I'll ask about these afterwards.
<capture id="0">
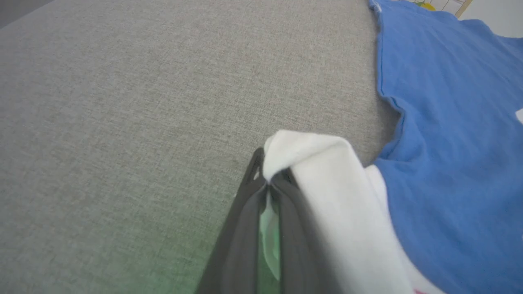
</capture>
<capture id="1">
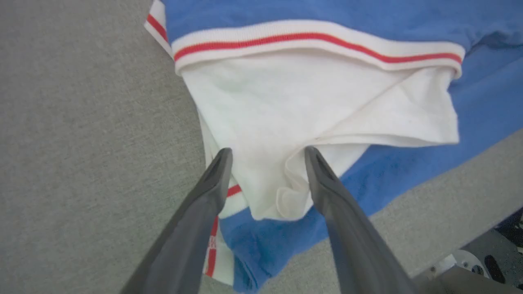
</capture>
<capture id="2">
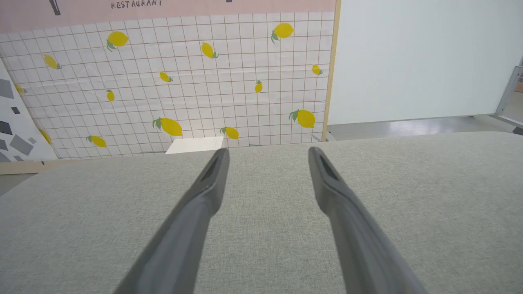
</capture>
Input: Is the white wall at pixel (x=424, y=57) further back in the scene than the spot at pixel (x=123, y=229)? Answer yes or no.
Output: Yes
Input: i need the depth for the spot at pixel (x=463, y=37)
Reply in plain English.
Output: Approximately 37.4 in.
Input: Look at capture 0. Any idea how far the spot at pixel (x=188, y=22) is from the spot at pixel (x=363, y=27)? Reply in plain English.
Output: That's roughly 6.6 in.
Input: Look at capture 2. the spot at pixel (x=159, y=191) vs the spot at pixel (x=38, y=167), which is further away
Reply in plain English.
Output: Probably the spot at pixel (x=38, y=167).
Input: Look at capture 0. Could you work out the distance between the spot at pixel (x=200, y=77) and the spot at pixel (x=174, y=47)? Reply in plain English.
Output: Roughly 1.6 in.
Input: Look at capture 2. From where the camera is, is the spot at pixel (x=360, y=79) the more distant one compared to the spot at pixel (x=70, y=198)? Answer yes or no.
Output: Yes
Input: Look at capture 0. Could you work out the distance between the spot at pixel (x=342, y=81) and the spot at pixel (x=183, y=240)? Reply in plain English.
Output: It's about 5.7 in.
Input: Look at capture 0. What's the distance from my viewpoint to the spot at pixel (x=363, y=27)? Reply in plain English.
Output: About 7.6 in from the camera.
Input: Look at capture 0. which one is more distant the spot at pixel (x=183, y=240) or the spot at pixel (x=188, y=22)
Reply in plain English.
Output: The spot at pixel (x=188, y=22), by depth.
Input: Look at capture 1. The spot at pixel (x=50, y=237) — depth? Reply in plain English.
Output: 4.8 in or so.
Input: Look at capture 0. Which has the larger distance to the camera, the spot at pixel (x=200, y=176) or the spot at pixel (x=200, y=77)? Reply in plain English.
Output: The spot at pixel (x=200, y=77) is further.
